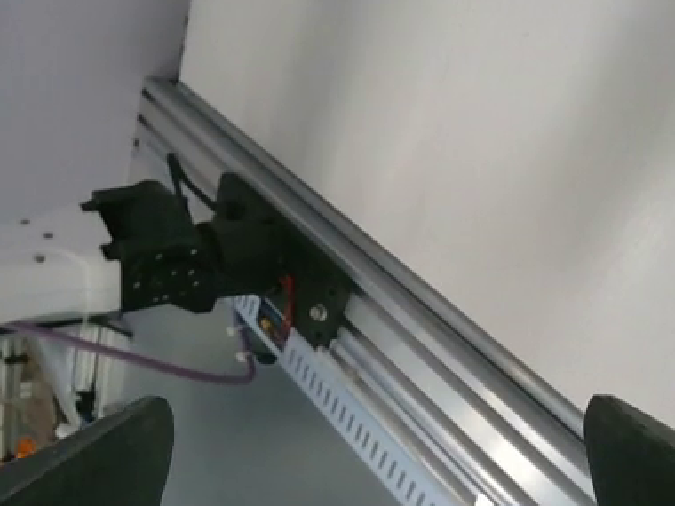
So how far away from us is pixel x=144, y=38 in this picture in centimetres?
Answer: 77.6 cm.
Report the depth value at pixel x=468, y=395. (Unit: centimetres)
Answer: 44.0 cm.
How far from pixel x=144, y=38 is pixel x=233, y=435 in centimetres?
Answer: 43.0 cm.
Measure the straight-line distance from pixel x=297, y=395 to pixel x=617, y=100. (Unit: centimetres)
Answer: 36.8 cm.
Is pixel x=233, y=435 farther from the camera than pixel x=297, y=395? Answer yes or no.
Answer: Yes.
